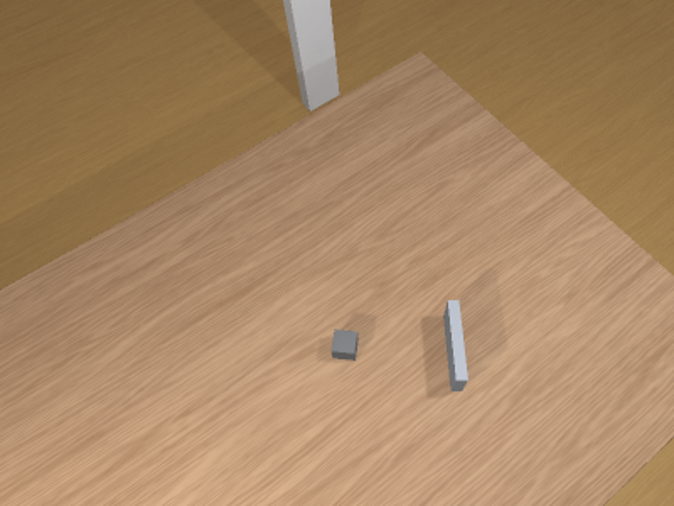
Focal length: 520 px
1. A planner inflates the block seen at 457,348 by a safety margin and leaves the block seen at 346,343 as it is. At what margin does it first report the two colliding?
17.1 cm
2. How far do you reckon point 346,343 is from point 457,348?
20.7 cm
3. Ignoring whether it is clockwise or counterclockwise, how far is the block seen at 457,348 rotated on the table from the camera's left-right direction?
90°
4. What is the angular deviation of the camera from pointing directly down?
30°
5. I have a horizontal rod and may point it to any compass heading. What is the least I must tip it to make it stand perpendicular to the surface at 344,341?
90°
